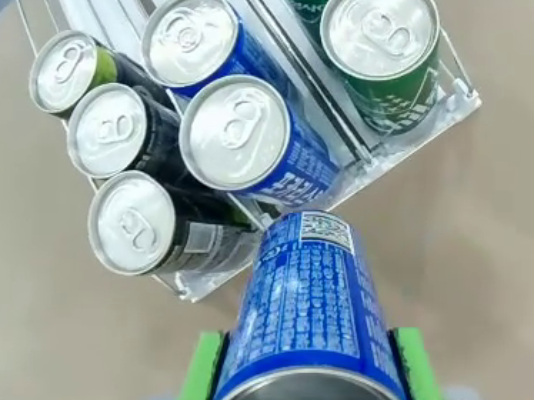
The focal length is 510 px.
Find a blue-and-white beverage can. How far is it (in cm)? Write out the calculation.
Position in the image: (307, 310)
Edges: (223, 363), (396, 363)
Span in the image = 396 - 223 = 173 px
Real span ≈ 4.5 cm
Distance = focal length · real span / span in the image = 510 · 4.5 / 173 = 13.3 cm
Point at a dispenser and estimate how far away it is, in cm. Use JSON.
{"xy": [460, 105], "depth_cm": 33.5}
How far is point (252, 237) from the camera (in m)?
0.348
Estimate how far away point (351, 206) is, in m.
0.352
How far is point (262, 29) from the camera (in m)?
0.377
